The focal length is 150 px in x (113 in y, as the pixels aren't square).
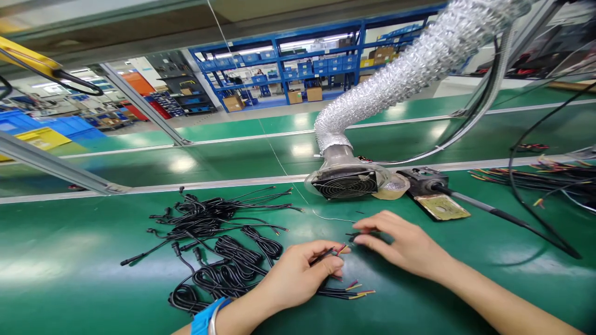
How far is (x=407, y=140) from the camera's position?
1.13 m

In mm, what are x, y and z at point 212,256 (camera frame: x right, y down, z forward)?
(-191, 247, 316)

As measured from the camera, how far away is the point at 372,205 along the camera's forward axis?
359 millimetres

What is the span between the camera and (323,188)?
0.32m

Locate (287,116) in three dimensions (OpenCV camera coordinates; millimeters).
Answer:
(-407, -2171, 4455)

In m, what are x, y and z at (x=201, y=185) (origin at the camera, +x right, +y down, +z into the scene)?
(-0.315, 0.062, 0.467)

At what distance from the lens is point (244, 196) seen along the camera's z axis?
0.43 meters

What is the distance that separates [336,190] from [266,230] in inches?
7.92

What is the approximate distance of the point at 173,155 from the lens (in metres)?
0.83

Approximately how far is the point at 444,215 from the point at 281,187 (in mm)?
391

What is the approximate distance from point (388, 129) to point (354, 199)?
1012mm

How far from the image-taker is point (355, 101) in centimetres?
28.3

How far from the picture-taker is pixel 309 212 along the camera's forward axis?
1.175ft

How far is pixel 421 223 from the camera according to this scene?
300mm

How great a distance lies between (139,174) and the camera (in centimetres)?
70.9

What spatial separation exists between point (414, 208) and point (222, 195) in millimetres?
505
